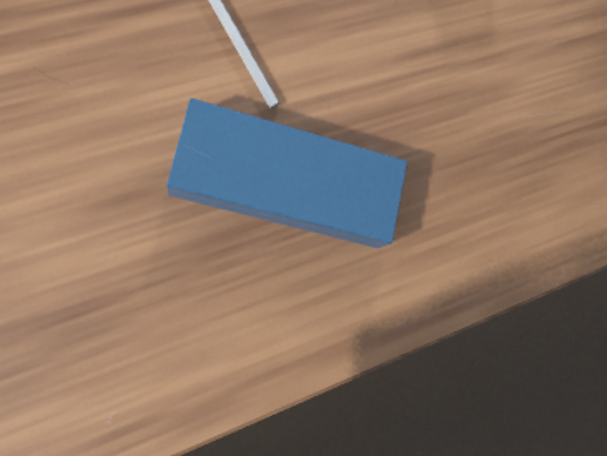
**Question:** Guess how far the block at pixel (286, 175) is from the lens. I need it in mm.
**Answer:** 212 mm

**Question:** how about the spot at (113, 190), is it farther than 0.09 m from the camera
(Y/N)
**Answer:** Y

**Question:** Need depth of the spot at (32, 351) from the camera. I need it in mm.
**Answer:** 201 mm

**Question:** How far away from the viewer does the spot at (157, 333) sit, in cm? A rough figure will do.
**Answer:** 21 cm

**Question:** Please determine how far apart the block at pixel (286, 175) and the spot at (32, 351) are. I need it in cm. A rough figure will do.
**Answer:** 12 cm

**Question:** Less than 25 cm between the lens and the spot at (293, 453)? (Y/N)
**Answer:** N

